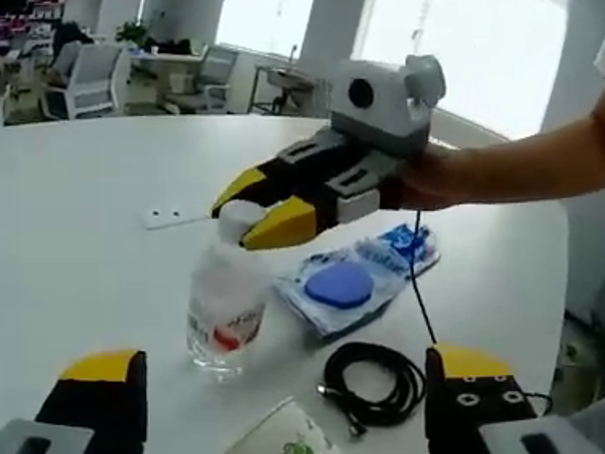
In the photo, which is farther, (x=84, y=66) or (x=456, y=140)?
(x=456, y=140)

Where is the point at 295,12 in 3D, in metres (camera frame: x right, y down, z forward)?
(-0.054, -2.299, 3.116)

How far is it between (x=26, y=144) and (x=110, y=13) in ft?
17.366

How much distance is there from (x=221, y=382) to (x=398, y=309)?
26.6 cm

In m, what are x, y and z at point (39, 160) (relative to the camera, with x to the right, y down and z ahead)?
(-0.549, -0.130, 0.541)

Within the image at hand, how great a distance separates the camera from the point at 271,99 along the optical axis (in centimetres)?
326.6

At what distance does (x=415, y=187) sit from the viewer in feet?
0.920

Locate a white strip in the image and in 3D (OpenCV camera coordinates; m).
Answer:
(169, 214), at (-0.211, -0.017, 0.511)

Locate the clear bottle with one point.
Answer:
(224, 314)

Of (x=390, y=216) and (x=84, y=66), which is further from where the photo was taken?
(x=84, y=66)

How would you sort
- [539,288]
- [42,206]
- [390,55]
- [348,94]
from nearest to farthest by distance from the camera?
[348,94] → [42,206] → [539,288] → [390,55]

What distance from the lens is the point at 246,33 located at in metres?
3.661

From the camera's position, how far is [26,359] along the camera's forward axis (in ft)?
0.733

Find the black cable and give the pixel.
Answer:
[377, 385]

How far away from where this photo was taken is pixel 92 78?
1913 millimetres

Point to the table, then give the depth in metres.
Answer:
(5, 240), 0.334 metres

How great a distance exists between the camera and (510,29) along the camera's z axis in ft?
5.886

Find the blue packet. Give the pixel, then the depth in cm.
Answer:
(345, 285), 45.3 cm

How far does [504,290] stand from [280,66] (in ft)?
11.147

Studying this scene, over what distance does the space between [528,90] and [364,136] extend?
2.377m

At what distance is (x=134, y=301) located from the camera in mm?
341

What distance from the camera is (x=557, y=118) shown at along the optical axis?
1710 mm
